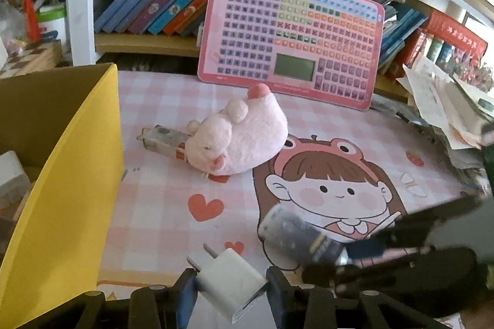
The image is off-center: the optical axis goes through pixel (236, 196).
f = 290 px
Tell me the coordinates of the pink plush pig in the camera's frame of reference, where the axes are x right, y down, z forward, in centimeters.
0.4, -6.1, 27.3
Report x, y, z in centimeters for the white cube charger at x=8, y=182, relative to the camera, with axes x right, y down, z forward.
-21.7, -1.9, 22.1
